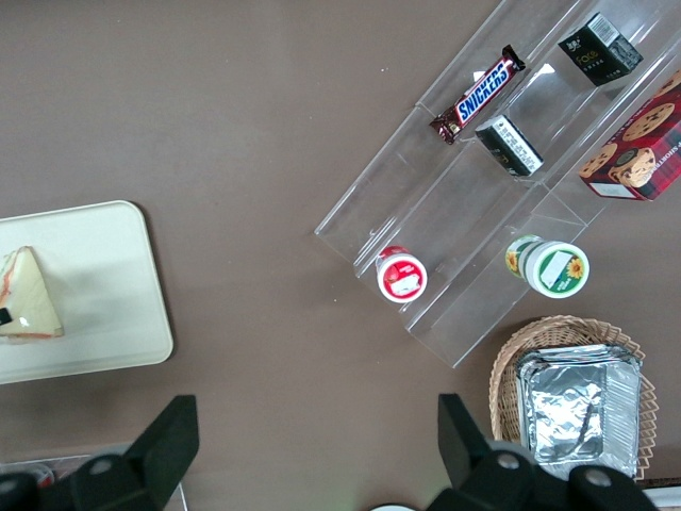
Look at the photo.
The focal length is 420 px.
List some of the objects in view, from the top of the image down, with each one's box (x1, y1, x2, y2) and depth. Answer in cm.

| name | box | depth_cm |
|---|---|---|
| clear acrylic tray | [315, 0, 681, 366] | 60.4 |
| chocolate bar | [430, 45, 525, 145] | 50.7 |
| small black box | [476, 115, 543, 177] | 43.0 |
| white rectangular plate | [0, 201, 173, 383] | 63.1 |
| white plastic container | [506, 236, 589, 299] | 39.0 |
| white plastic container | [376, 246, 428, 303] | 41.3 |
| round wicker basket | [489, 316, 659, 480] | 62.4 |

